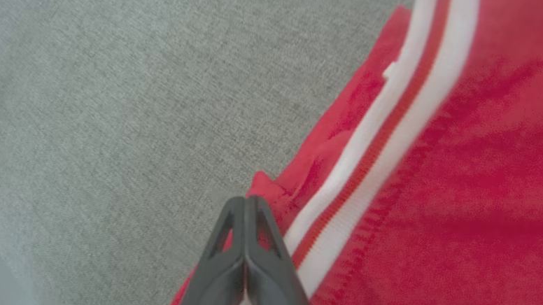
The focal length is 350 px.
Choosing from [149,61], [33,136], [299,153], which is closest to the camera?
[299,153]

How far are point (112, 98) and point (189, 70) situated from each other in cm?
4.4

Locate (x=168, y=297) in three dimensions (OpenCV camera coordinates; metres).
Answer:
(-0.039, 0.055, 0.123)

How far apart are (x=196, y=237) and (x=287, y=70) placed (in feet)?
0.235

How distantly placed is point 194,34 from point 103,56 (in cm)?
5.5

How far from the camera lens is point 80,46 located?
0.188 meters

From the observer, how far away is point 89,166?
0.522 feet

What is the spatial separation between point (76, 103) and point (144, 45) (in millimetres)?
48

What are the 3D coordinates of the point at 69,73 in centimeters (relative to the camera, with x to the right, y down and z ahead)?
(-10.8, -4.2, 18.5)

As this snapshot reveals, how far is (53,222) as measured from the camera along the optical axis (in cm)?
15.7

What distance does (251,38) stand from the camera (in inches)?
5.73

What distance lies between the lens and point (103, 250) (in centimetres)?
14.2

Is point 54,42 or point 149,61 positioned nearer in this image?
point 149,61

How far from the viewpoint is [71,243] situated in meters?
0.149

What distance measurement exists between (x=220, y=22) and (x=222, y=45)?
1.2 centimetres

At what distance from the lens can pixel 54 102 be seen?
18.4 centimetres

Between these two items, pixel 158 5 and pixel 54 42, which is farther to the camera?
pixel 54 42

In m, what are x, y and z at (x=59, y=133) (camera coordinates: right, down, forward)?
(-0.109, -0.010, 0.175)

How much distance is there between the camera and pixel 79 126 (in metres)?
0.170

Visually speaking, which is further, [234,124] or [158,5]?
[158,5]

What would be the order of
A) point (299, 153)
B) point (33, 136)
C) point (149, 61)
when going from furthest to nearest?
1. point (33, 136)
2. point (149, 61)
3. point (299, 153)

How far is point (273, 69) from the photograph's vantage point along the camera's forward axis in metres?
0.137
